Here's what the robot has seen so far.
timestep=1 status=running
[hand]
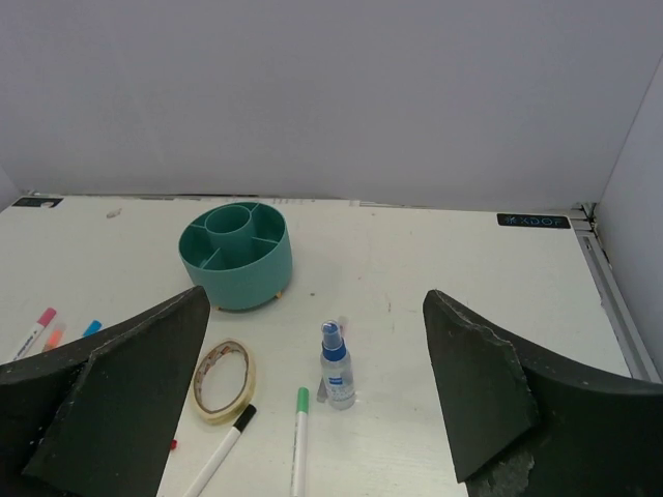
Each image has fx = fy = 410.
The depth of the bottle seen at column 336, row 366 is 16 inches.
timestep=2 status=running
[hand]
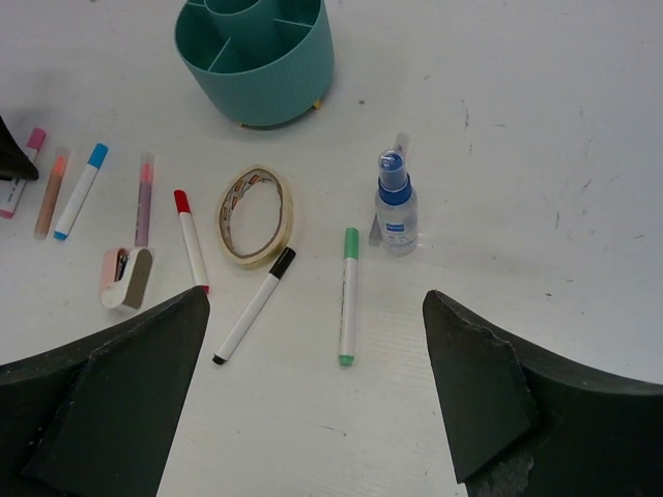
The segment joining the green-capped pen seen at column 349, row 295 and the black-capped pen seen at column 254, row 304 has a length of 3 inches.
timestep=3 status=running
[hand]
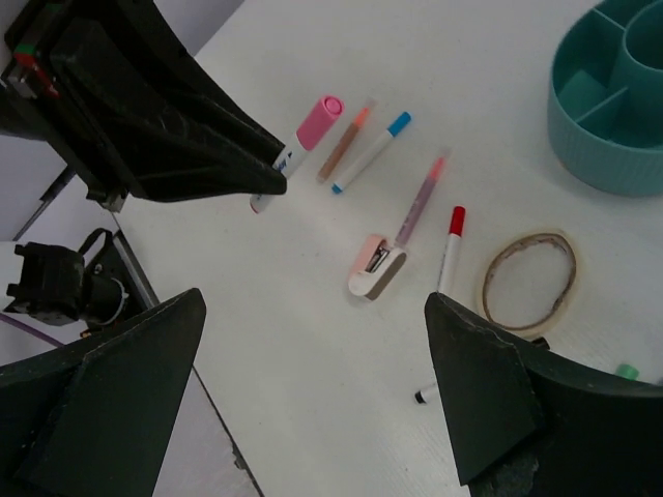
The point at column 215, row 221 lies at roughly 22 inches from the camera.
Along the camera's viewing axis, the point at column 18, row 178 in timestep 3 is 27 inches out.
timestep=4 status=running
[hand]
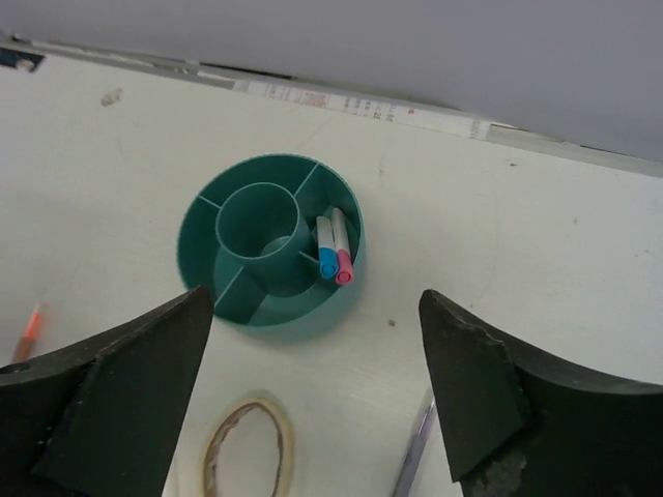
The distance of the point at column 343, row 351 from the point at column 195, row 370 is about 9 inches.
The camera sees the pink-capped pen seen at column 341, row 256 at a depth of 11 inches.
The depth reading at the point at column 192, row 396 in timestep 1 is 18 inches.
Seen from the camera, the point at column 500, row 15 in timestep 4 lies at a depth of 14 inches.
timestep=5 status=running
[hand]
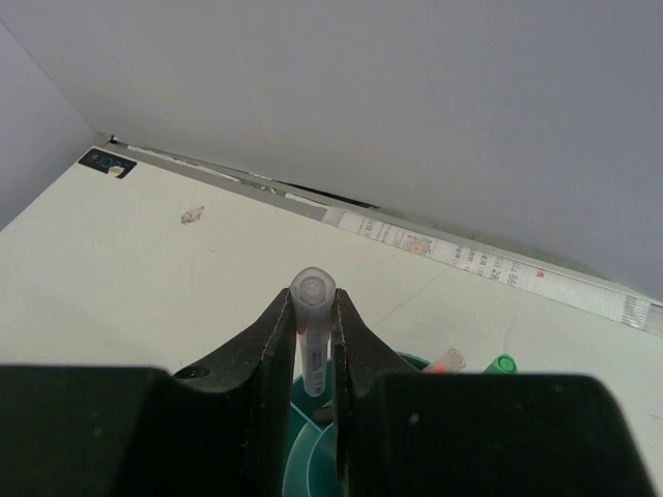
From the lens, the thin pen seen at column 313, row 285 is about 5 inches away.
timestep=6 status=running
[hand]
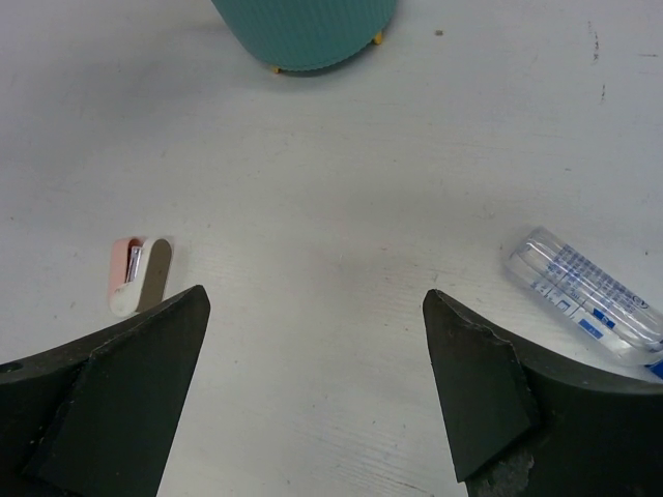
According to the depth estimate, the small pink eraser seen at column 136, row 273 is 12 inches from the camera.
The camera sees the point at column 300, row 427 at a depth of 11 inches.
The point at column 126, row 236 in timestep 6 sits 14 inches from the camera.
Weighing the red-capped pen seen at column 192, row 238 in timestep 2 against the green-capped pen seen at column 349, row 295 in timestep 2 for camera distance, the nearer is the green-capped pen.
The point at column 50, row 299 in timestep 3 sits 17 inches from the camera.
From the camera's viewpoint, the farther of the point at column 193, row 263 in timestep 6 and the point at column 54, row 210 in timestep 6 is the point at column 54, row 210 in timestep 6.
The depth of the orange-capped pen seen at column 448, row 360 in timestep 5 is 9 inches.
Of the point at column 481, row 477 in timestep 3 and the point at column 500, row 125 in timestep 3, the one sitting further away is the point at column 500, row 125 in timestep 3.
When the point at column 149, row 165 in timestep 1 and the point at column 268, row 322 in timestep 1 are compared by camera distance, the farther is the point at column 149, row 165 in timestep 1.
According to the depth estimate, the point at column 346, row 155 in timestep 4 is 18 inches from the camera.
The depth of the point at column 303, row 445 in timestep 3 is 16 inches.
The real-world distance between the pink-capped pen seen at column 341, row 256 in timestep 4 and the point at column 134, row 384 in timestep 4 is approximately 8 inches.
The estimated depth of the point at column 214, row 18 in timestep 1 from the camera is 24 inches.
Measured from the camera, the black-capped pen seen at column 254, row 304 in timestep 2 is 15 inches away.
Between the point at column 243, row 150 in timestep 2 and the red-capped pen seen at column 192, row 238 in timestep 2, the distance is 4 inches.
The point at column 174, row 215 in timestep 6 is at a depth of 13 inches.
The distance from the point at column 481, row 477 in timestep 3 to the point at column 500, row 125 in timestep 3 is 16 inches.
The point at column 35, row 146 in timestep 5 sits 24 inches from the camera.
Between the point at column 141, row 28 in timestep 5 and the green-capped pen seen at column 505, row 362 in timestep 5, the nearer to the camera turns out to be the green-capped pen seen at column 505, row 362 in timestep 5.
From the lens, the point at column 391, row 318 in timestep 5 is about 15 inches away.
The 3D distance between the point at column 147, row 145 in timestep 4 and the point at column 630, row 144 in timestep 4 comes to 21 inches.
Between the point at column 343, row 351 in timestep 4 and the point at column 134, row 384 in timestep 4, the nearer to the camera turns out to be the point at column 134, row 384 in timestep 4.
